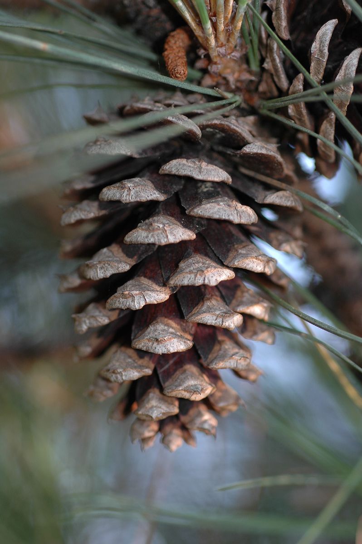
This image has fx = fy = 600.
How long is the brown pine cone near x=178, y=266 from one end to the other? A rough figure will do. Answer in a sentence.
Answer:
It comes to about 0.09 m.
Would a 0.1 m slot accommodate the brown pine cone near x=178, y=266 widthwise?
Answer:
yes
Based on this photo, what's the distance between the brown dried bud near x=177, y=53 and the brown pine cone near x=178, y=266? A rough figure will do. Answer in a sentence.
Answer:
That's roughly 0.05 m.
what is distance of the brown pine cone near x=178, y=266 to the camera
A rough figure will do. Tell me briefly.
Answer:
Looks like 0.14 m.
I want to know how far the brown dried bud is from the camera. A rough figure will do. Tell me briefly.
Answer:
Somewhere near 0.15 m.
